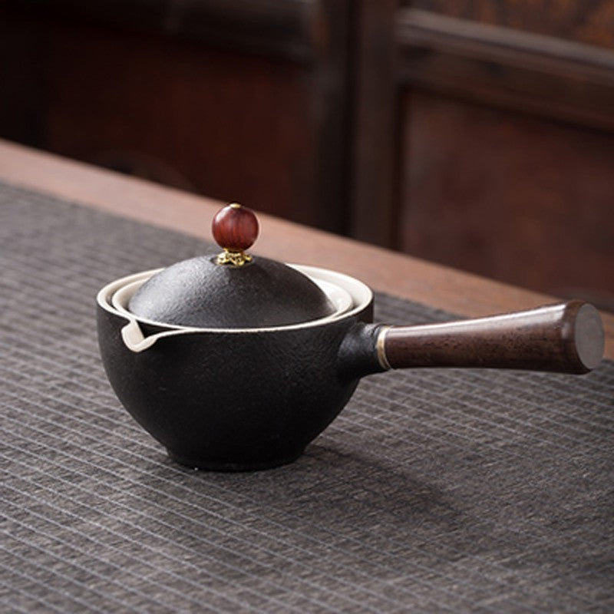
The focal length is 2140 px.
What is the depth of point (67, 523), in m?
0.726
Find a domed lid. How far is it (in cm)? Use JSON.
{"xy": [231, 285], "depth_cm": 74.5}
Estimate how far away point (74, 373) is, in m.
0.871
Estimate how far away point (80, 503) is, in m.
0.741
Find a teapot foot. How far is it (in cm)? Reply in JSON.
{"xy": [232, 464], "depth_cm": 76.4}
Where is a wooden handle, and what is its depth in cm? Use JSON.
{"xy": [503, 341], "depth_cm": 70.8}
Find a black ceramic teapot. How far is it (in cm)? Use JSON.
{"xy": [285, 350], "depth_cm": 73.4}
